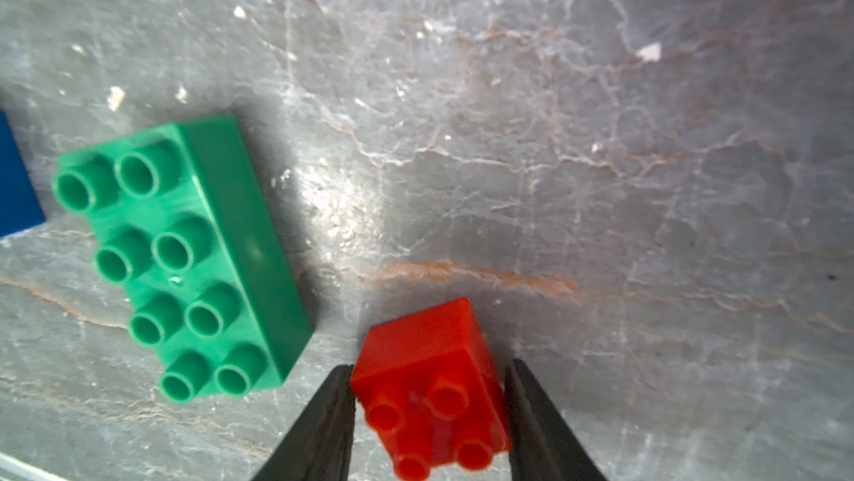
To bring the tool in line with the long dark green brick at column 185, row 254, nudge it left.
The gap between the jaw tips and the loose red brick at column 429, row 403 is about 0.022 m.
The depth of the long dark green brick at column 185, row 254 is 0.075 m.
